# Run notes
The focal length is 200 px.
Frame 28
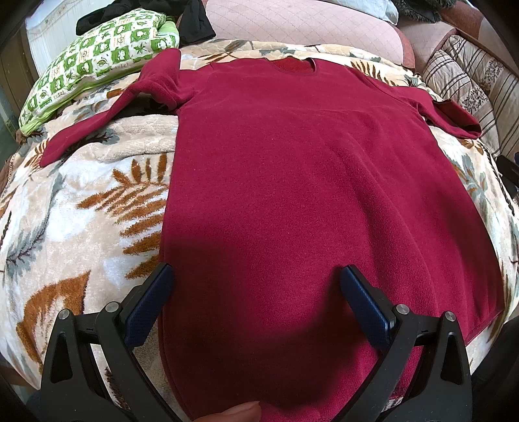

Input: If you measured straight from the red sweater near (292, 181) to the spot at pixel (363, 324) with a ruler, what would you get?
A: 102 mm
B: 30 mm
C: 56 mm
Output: A
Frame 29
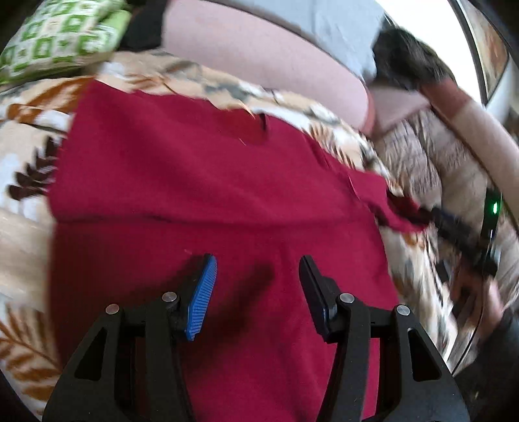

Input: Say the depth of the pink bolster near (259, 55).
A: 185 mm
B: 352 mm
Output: B
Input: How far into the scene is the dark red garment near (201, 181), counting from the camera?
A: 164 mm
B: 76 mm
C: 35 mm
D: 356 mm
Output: A
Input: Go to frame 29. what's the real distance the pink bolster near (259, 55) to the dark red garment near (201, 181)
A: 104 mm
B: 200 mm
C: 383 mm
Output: C
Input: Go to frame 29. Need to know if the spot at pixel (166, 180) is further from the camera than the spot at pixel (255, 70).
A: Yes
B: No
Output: B
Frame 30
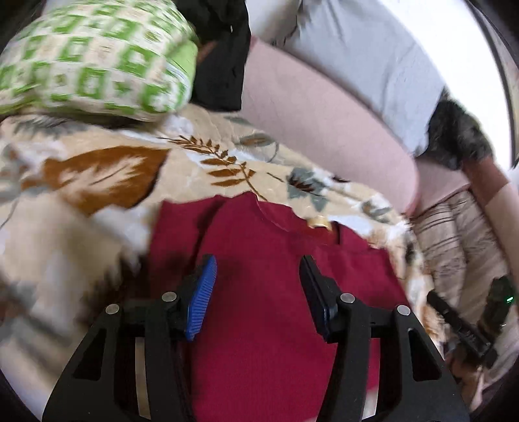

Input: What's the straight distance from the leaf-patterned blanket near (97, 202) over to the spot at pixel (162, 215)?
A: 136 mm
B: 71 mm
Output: B
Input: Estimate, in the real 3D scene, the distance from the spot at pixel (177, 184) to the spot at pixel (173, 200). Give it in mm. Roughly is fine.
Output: 20 mm.
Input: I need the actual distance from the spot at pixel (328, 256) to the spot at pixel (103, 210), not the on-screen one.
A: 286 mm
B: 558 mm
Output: A
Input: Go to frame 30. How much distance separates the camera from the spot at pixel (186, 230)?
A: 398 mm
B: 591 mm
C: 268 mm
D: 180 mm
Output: D
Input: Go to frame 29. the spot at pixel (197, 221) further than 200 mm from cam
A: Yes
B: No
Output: B
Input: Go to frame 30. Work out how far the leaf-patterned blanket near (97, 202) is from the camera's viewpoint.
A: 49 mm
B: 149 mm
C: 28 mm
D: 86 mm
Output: B
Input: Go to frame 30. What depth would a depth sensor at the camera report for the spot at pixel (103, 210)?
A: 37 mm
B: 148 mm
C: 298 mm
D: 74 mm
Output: B
